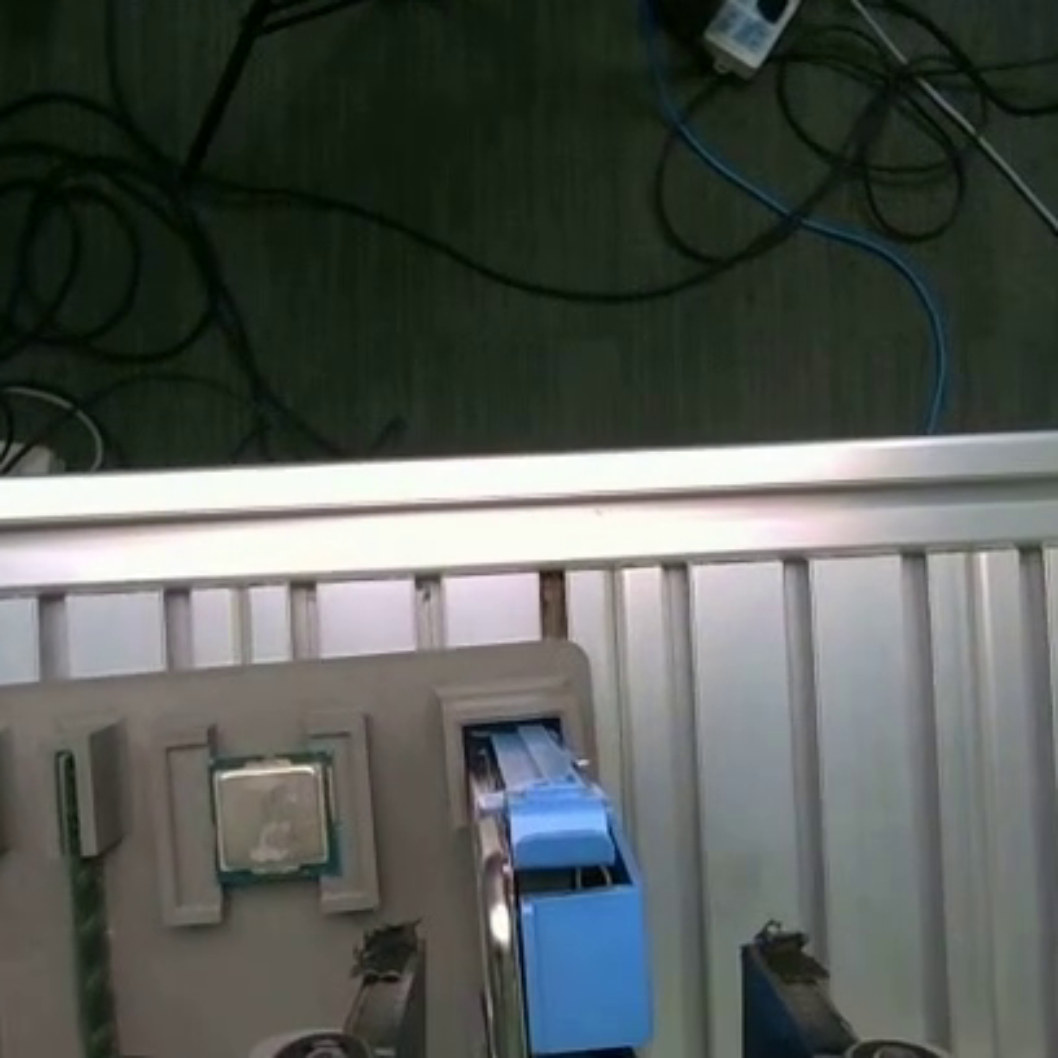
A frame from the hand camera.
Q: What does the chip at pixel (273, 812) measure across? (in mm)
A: 35 millimetres
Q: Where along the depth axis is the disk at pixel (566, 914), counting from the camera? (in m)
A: 0.168 metres
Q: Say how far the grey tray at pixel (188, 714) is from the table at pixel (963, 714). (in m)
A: 0.247 metres
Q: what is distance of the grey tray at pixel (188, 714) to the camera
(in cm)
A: 31.2 centimetres
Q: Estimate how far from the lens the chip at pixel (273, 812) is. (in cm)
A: 30.2 centimetres
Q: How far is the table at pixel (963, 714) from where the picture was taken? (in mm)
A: 333 millimetres
